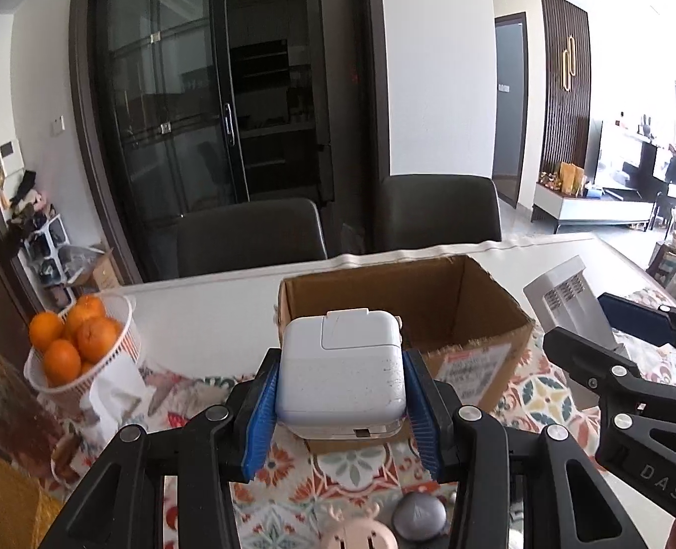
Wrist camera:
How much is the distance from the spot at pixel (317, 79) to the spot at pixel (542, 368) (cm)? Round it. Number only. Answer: 156
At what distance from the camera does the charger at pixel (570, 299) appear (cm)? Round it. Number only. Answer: 13
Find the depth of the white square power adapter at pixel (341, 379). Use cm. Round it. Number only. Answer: 10
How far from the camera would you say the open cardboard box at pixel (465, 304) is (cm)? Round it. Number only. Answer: 38
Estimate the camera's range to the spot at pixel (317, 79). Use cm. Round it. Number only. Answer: 134
